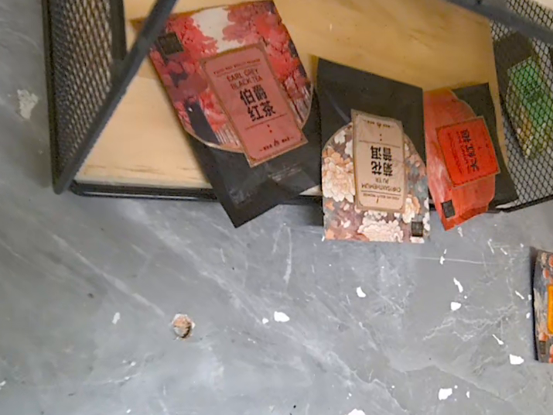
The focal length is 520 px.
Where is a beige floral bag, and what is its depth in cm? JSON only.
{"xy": [373, 173], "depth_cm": 28.4}
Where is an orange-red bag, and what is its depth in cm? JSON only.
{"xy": [462, 156], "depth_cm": 33.0}
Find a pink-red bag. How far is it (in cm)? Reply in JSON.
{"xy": [233, 90], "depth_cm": 23.8}
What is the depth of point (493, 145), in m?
0.351
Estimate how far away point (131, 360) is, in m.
0.217
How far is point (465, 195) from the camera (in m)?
0.327
